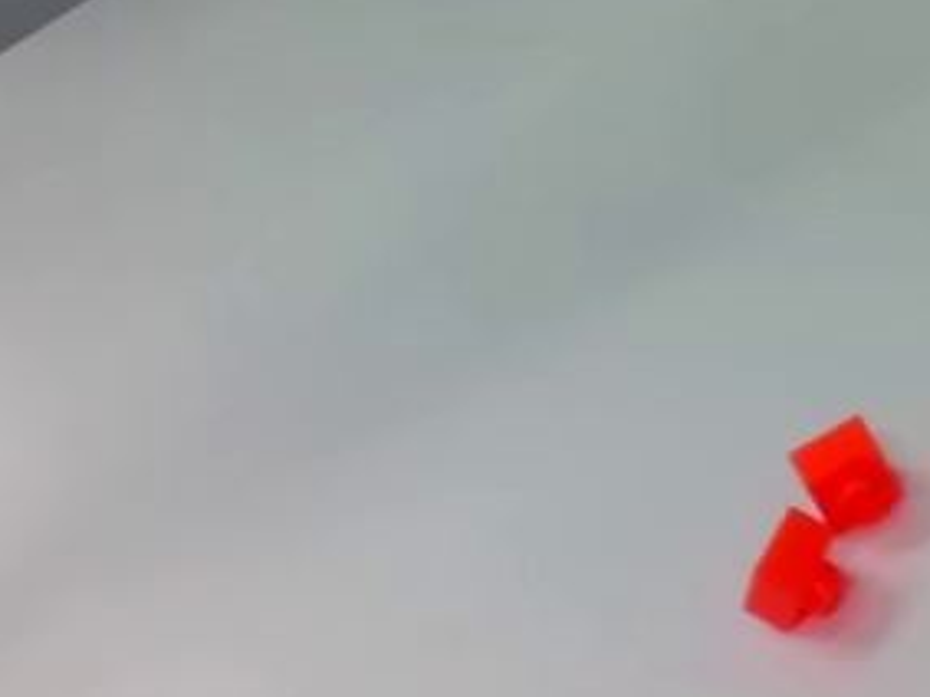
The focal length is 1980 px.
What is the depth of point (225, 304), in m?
0.536
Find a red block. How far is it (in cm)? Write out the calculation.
Location: (842, 468)
Edge pixels: (826, 436), (875, 521)
Size in the image = sqrt((875 - 826)^2 + (521 - 436)^2) = 98 px
Actual size ≈ 1.8 cm
Depth = focal length * actual size / size in the image = 1980 * 1.8 / 98 = 36.4 cm
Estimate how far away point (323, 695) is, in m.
0.403
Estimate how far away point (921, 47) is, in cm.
48.0
